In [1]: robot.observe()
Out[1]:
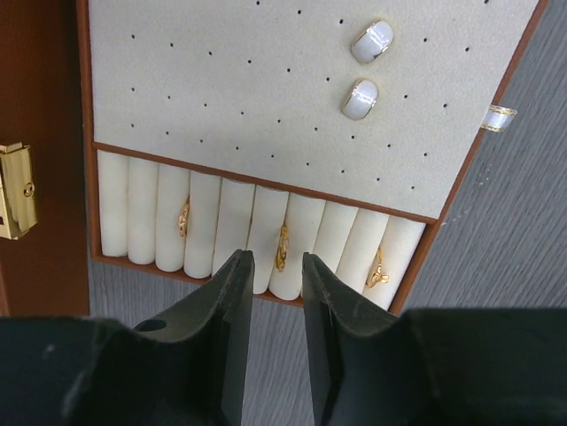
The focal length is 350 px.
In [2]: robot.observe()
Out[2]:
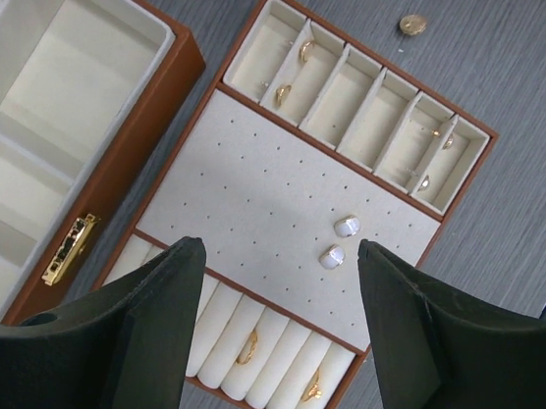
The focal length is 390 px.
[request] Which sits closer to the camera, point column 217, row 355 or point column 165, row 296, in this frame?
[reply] Point column 165, row 296.
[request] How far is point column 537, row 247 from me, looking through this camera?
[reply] ~24.6 centimeters.
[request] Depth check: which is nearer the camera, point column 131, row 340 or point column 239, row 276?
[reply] Point column 131, row 340.
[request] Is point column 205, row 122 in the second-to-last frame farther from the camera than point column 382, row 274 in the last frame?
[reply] Yes.
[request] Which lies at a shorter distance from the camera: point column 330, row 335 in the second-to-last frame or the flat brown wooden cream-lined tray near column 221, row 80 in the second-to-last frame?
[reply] Point column 330, row 335 in the second-to-last frame.
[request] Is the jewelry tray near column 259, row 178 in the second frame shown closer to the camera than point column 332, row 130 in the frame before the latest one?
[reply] No.
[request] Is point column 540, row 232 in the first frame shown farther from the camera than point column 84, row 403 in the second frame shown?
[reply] Yes.
